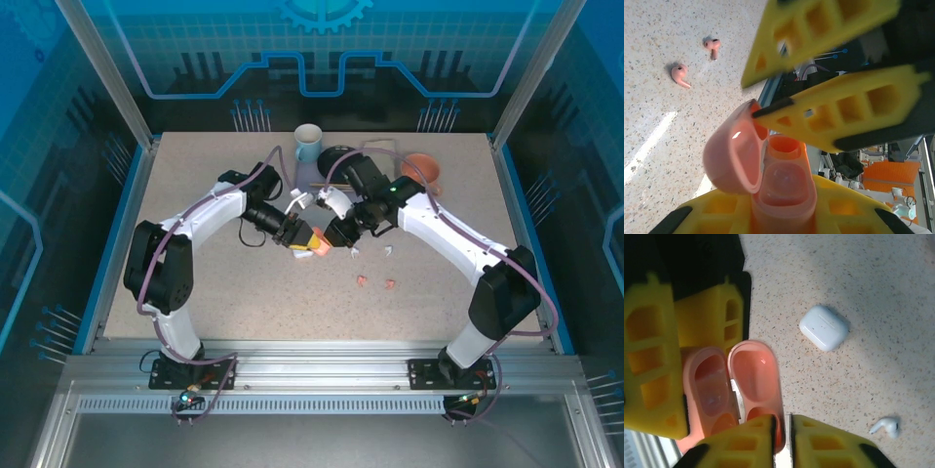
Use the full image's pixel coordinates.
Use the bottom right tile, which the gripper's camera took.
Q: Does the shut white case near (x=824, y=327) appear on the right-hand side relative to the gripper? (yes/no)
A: yes
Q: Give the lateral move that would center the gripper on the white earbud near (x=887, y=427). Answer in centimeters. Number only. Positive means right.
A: 12.1
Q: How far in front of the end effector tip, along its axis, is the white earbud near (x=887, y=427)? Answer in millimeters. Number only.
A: 89
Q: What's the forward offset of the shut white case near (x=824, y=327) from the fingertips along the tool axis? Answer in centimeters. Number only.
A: 16.1
